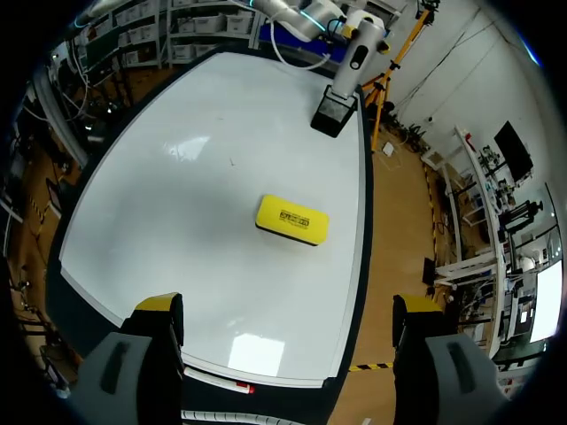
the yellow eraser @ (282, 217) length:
10.9 cm
